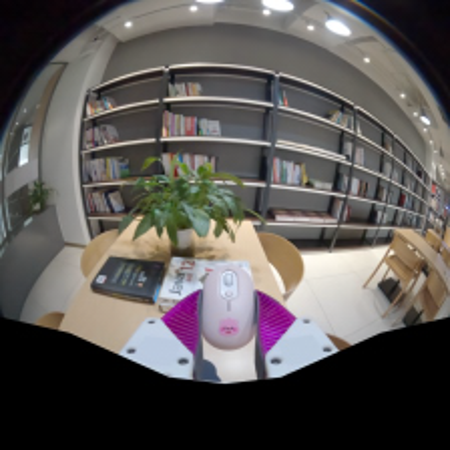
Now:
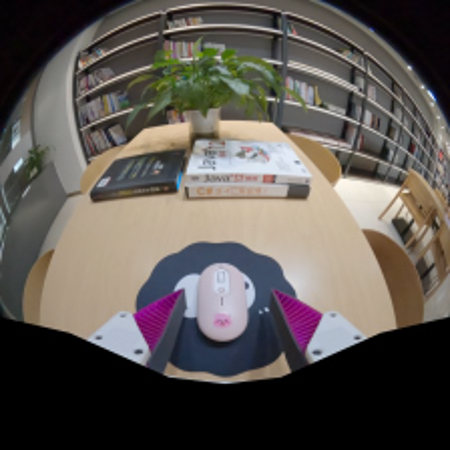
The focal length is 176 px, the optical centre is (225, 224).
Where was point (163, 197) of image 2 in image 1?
[145, 306]
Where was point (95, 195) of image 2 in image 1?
[94, 287]
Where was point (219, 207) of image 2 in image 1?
hidden
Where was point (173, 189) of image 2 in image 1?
[152, 302]
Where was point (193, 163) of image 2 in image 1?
[166, 286]
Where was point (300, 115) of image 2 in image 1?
[286, 197]
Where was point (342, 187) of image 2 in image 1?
[326, 264]
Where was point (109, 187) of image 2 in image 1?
[105, 286]
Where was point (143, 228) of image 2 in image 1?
[130, 327]
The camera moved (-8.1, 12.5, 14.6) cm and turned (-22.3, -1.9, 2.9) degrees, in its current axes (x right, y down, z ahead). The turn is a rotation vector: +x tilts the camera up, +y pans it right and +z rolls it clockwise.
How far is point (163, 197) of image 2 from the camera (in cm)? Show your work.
Same point in image 1: (145, 306)
Lens distortion: too large to triangulate
Depth by eye ~ 36.3 cm
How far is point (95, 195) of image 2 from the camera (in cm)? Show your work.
Same point in image 1: (94, 287)
Lens distortion: too large to triangulate
Depth by eye ~ 34.8 cm
